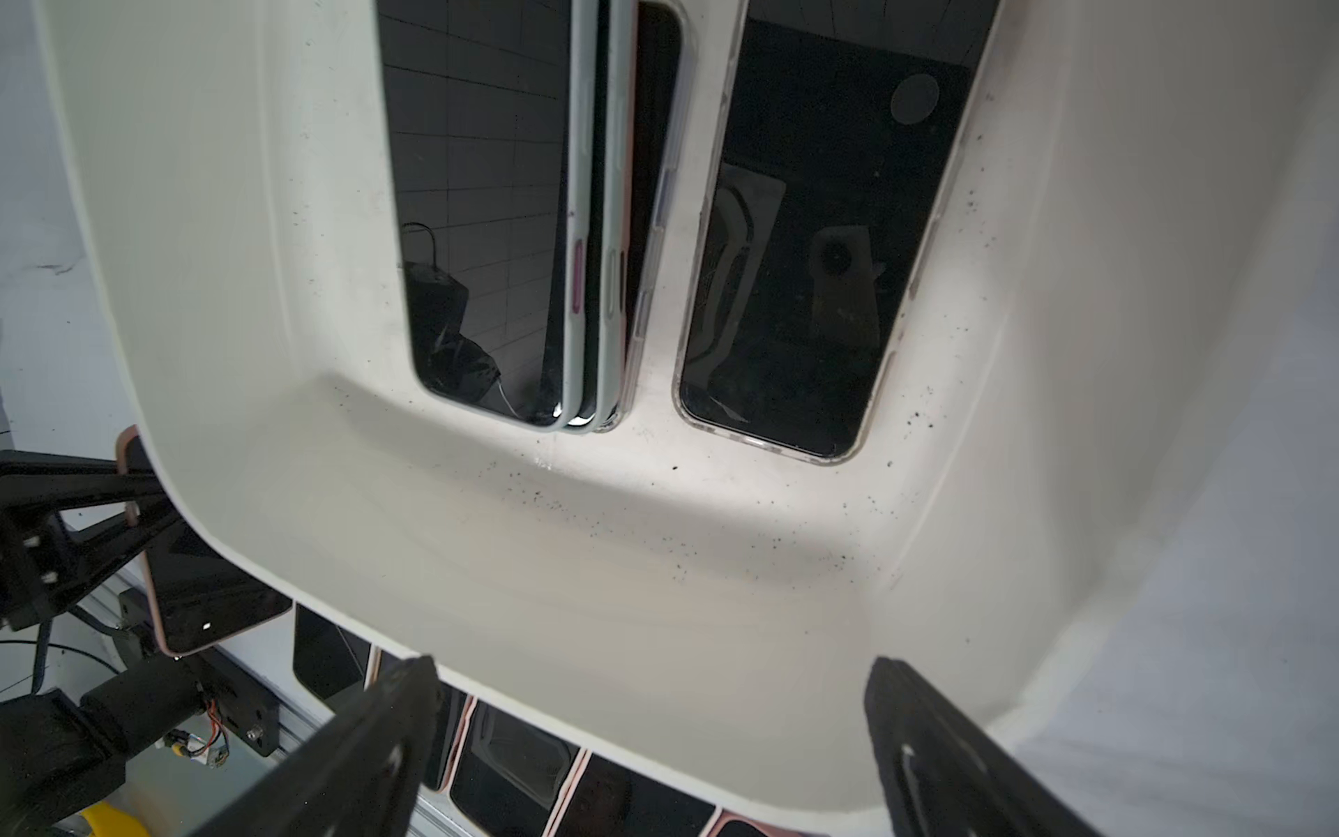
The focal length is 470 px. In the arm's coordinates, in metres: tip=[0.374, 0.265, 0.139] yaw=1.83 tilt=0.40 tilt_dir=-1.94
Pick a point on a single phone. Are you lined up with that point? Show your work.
Single phone: pixel (811, 254)
Where the gripper would land: (744, 483)
Error right in the image ≈ 0.021 m
Error up in the image ≈ 0.088 m
Image right, in the arm's axes = (cos(yaw), sin(yaw)) = (cos(1.83), sin(1.83)) = (-0.256, 0.967)
Image up, in the arm's axes = (-sin(yaw), cos(yaw)) = (-0.967, -0.256)
Move = error right × image right + error up × image up = 0.021 × (-0.256, 0.967) + 0.088 × (-0.967, -0.256) = (-0.090, -0.002) m
Goal = tip + move = (0.374, 0.265) + (-0.090, -0.002) = (0.284, 0.263) m
Length of the move = √((-0.090)² + (-0.002)²) = 0.090 m
Lined up (within 0.02 m)? 0.090 ≥ 0.02, so no
